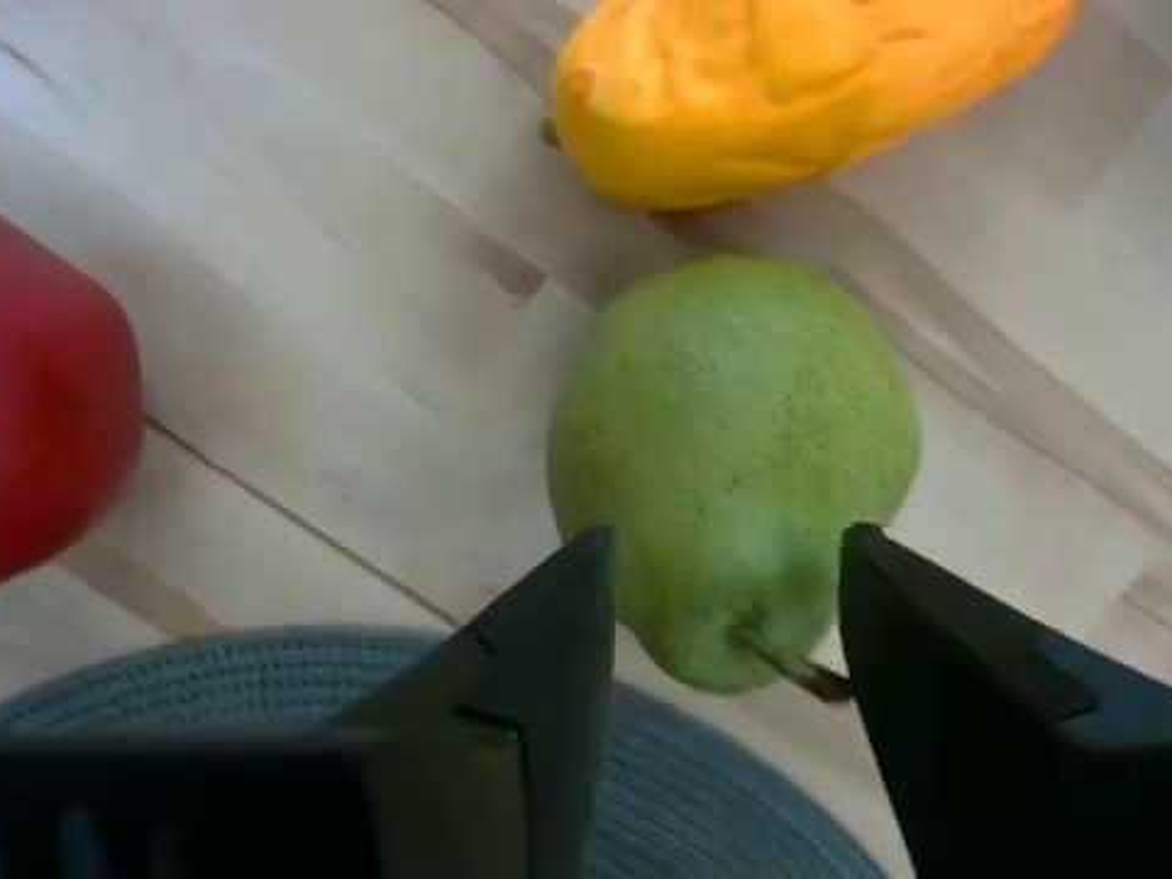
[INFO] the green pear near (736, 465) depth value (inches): 5.3
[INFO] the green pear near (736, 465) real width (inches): 2.6
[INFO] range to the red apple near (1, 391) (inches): 5.3
